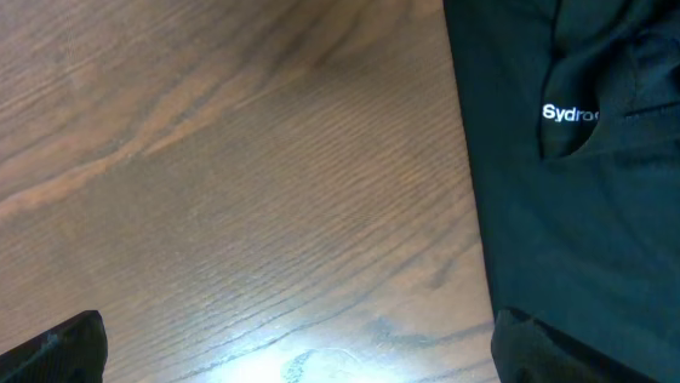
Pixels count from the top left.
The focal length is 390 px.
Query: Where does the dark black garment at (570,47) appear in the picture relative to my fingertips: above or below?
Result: above
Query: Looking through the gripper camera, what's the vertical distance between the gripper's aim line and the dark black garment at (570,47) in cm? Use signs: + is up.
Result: 5.4
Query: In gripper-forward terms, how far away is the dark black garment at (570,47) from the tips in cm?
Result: 20.6
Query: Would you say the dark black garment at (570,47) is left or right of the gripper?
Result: right
